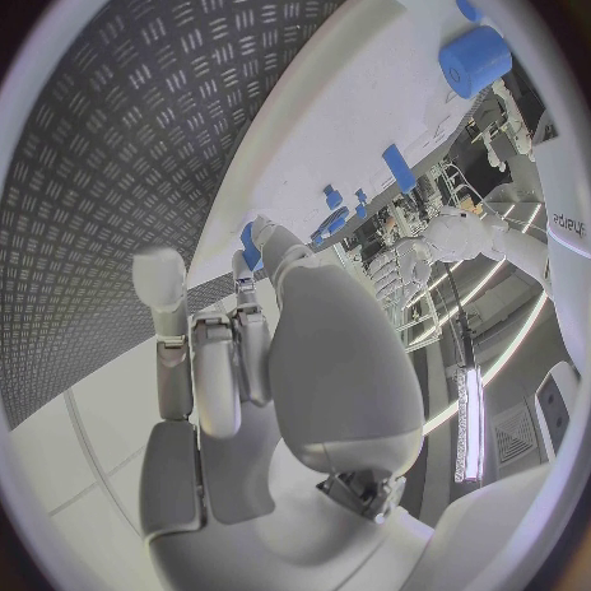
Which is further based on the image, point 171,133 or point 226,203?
point 226,203

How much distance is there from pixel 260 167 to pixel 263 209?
0.043 metres

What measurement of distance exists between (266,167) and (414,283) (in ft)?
1.425

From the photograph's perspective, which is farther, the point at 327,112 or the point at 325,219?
the point at 325,219

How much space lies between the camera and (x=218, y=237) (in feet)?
0.408

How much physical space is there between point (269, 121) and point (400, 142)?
5.75 inches

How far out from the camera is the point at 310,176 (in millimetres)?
112

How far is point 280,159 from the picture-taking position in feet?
0.265

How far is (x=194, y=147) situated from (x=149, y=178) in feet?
0.077

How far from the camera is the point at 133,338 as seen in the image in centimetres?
16.3

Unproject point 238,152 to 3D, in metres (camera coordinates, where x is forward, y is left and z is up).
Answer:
(0.073, 0.028, 0.058)

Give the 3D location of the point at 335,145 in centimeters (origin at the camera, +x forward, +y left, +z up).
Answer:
(9.0, -2.6, 7.4)

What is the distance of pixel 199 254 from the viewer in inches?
5.01

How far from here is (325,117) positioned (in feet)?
0.212

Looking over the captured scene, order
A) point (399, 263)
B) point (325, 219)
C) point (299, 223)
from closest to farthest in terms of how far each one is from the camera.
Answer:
point (299, 223) → point (325, 219) → point (399, 263)

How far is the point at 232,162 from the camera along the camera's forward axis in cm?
7.7

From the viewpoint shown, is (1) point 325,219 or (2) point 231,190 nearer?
(2) point 231,190

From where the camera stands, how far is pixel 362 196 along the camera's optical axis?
242 mm

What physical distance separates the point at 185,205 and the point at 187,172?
0.021m

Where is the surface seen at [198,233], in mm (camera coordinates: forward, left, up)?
(111, 71, 36)

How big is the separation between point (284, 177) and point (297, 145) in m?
0.023

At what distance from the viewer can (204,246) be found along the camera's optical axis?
0.122m

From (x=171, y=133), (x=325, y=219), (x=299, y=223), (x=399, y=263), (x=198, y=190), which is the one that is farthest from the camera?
(x=399, y=263)
